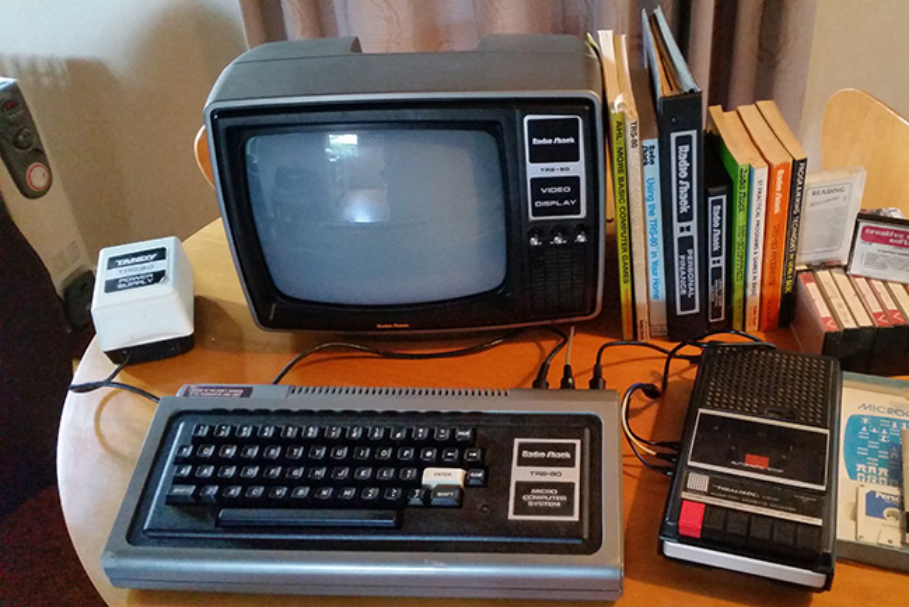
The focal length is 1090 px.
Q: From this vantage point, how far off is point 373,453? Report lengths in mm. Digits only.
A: 978
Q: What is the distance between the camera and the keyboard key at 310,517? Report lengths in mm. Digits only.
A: 929
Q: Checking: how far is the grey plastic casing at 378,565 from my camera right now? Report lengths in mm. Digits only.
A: 901
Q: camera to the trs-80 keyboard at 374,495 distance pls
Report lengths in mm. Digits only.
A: 942
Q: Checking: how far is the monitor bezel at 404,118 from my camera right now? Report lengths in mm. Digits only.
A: 1024
